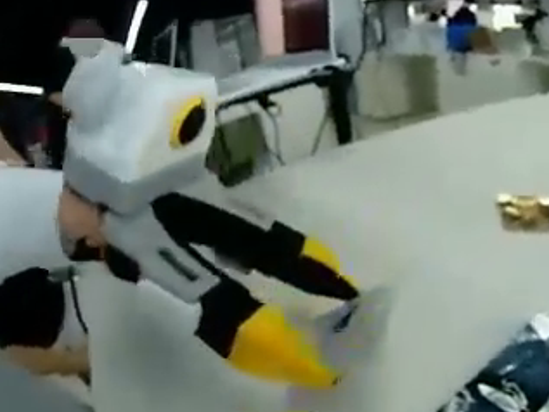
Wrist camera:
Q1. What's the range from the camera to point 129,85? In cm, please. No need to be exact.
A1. approximately 16 cm

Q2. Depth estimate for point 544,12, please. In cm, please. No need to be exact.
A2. approximately 301 cm

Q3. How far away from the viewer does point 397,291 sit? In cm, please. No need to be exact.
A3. approximately 24 cm

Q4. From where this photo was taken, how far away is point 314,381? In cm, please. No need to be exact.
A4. approximately 15 cm

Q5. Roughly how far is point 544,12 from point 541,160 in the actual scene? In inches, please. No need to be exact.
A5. approximately 173 in

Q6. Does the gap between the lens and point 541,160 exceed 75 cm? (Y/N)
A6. N

